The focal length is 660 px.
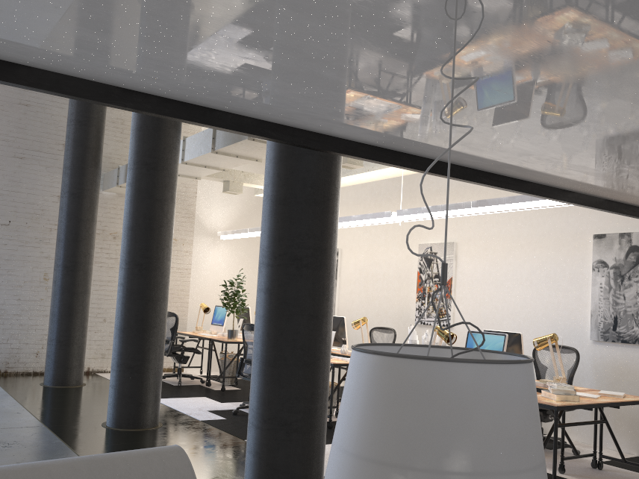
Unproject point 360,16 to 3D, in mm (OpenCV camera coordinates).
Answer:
(126, -680, 2022)

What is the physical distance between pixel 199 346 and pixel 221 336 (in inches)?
26.6

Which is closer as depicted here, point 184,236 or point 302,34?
point 302,34

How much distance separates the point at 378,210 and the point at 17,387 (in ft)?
19.3

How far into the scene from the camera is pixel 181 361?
10.2m

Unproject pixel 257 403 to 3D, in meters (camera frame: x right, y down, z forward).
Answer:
(-0.40, 1.06, 4.27)

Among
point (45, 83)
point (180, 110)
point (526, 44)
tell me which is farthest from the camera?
point (180, 110)

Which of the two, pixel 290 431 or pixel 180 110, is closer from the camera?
pixel 180 110

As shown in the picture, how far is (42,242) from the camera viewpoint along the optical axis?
10.6 meters

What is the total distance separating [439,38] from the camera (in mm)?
2149

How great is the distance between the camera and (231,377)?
10.2 metres

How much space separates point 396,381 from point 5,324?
34.2ft

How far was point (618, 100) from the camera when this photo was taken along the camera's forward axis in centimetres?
264

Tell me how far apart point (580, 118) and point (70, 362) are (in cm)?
825

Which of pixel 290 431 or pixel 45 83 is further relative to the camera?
pixel 290 431

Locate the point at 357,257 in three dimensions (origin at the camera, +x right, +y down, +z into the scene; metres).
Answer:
(0.63, 0.30, 11.11)

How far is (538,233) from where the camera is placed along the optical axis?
26.5 ft

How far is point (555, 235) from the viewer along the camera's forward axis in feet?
25.8

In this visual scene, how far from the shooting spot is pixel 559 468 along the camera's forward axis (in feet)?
19.1

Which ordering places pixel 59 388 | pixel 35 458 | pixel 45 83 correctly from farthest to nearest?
pixel 59 388 → pixel 35 458 → pixel 45 83

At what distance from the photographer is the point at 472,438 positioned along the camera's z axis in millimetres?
1019

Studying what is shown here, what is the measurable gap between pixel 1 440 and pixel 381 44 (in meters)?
5.40

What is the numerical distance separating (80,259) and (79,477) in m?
7.57
